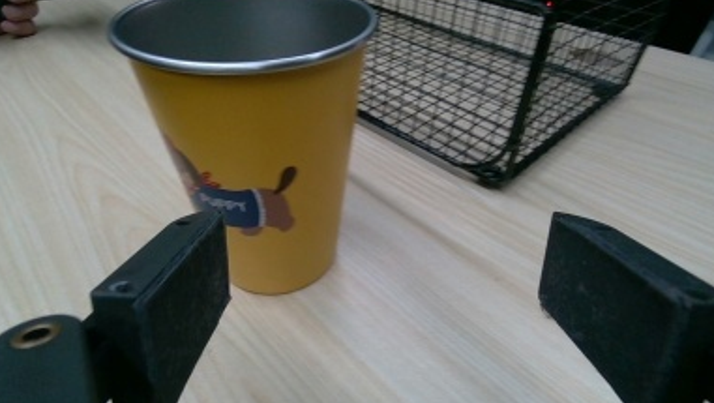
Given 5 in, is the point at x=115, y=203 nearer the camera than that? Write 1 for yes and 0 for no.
0
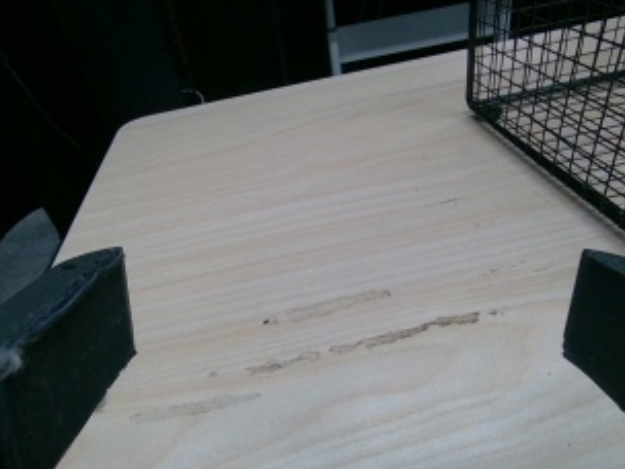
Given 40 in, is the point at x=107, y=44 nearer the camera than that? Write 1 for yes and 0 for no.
0
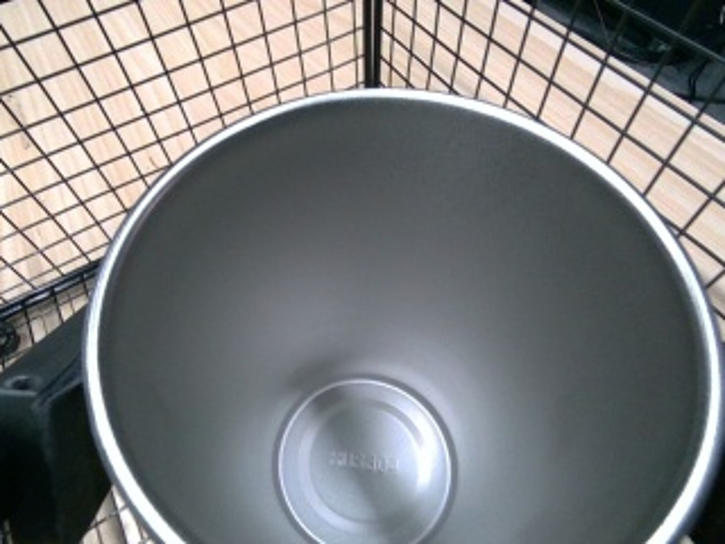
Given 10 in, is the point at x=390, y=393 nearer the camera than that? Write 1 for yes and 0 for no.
1
